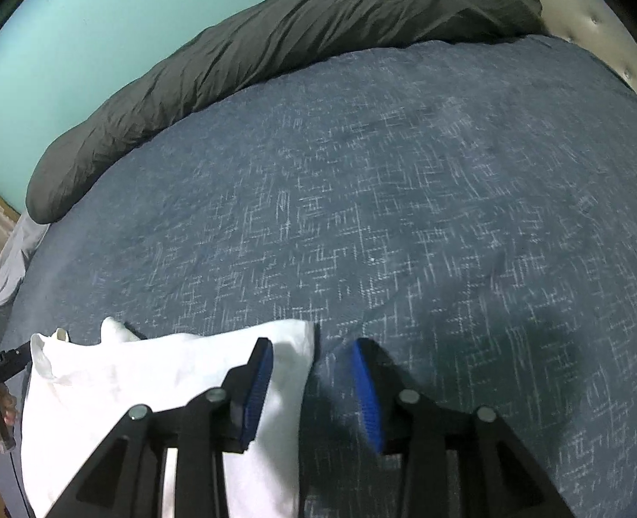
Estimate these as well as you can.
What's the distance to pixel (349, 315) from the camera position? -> 13.8 centimeters.
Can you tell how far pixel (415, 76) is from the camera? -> 28.5 centimeters.
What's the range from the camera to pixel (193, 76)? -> 43.6 centimeters.
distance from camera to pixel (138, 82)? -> 47.2 centimeters.
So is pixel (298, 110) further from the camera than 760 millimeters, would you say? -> No.
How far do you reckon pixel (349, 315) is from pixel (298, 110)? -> 28.8 centimeters.
